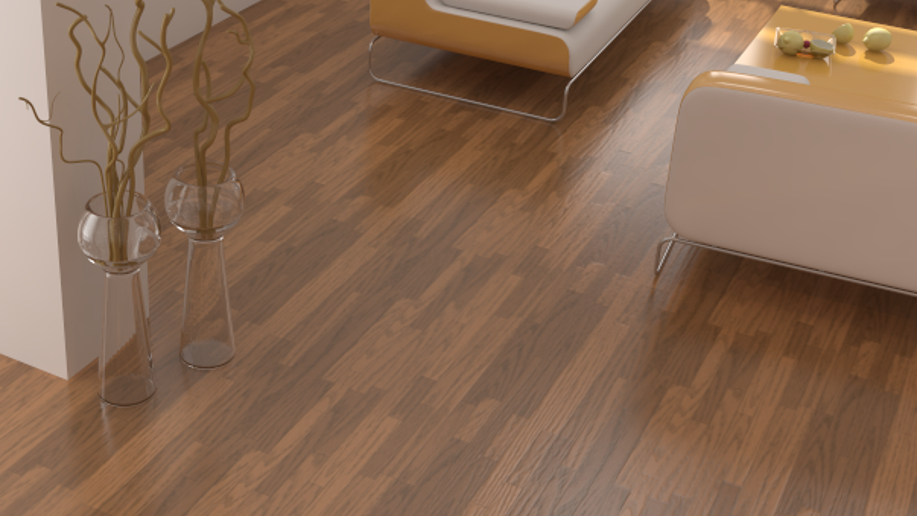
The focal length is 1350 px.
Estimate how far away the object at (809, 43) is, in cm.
530.3
